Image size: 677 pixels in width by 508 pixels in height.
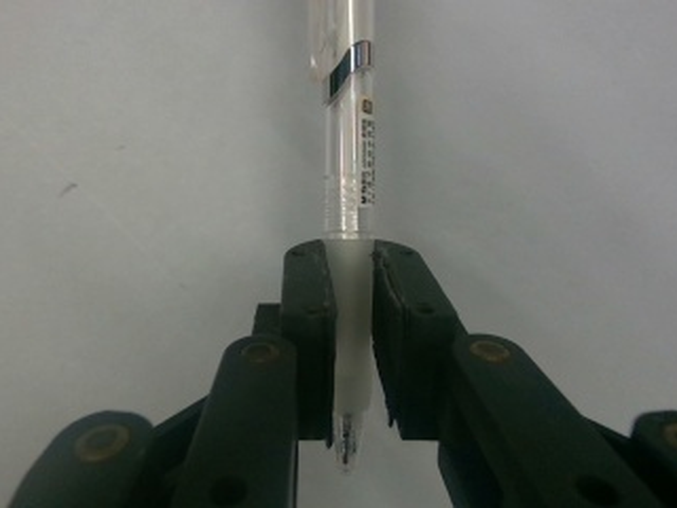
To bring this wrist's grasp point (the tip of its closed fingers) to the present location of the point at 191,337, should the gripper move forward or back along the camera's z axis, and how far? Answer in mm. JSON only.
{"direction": "forward", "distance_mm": 22}

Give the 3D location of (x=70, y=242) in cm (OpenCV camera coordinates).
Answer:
(-7.9, -0.3, 13.0)

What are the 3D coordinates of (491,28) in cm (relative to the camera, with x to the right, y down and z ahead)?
(4.5, -6.6, 13.7)

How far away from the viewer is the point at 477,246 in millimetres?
141

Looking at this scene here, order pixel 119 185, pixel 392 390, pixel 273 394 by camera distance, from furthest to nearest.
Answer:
1. pixel 119 185
2. pixel 392 390
3. pixel 273 394

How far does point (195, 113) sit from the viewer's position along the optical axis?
5.13 inches

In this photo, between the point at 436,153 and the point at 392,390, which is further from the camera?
the point at 436,153

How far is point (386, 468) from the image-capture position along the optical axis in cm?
14.4

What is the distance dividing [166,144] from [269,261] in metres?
0.045

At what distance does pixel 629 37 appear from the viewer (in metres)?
0.141

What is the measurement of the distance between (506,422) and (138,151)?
118 mm

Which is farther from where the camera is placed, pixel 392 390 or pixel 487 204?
pixel 487 204

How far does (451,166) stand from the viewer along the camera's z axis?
0.454ft

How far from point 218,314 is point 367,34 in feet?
0.283

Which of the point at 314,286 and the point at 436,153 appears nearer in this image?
the point at 314,286

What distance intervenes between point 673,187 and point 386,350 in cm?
11.6

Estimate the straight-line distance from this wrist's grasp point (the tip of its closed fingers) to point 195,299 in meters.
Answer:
0.049

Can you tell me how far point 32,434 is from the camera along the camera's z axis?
0.132 m

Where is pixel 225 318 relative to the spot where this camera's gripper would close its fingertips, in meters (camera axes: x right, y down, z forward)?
(-0.035, 0.013, 0.023)

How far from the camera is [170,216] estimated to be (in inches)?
5.19

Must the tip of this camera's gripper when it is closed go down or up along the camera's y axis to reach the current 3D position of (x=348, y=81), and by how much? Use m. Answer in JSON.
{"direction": "up", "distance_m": 0.040}

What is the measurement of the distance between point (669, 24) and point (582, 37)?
2.6 cm

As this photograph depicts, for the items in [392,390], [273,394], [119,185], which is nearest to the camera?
[273,394]

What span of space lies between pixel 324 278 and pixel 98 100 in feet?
0.300

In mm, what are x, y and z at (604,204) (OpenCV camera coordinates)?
(80, -15, 144)

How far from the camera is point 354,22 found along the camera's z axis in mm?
89

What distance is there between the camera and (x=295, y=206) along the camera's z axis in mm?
135
